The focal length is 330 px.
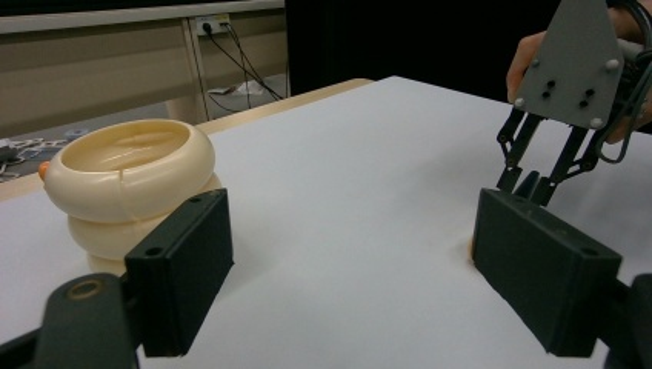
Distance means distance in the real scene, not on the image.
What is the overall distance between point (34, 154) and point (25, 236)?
1989 millimetres

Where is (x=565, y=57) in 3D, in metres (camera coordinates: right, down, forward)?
(0.158, -0.084, 0.219)

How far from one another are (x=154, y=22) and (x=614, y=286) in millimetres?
1591

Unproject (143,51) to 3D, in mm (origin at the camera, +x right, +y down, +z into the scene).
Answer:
(-748, -547, 1359)

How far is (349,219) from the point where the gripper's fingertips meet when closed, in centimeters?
20.6

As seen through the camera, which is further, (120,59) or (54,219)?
(120,59)

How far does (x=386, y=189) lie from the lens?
356 mm

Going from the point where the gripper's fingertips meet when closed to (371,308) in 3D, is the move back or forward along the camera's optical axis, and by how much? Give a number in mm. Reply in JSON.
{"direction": "forward", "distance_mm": 124}

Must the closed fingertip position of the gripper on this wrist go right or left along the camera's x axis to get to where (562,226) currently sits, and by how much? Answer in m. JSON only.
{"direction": "right", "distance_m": 0.043}

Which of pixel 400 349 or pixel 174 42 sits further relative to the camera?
pixel 174 42

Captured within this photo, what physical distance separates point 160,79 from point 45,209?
4.220 ft

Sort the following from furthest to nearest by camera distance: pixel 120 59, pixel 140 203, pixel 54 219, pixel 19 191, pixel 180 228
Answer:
1. pixel 120 59
2. pixel 19 191
3. pixel 54 219
4. pixel 140 203
5. pixel 180 228

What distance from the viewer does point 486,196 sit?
0.094 m

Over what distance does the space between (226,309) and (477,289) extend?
0.184 m

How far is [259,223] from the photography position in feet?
1.033

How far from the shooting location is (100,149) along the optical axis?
257 millimetres

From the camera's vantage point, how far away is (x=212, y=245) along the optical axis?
0.287 ft

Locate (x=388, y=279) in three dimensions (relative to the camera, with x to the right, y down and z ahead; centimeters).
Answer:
(4.8, 7.3, 25.8)

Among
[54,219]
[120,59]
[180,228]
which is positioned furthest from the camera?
[120,59]

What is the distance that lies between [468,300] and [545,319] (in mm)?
185

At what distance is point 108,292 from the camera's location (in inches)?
2.39

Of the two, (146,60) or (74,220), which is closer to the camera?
(74,220)

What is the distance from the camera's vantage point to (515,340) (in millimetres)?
214

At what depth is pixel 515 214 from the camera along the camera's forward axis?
8.3 centimetres

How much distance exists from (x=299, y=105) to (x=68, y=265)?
0.406 metres

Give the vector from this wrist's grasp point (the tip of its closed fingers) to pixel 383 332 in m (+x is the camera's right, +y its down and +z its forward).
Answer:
(0.029, 0.091, 0.108)

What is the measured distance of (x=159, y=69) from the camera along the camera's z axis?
142.9 cm
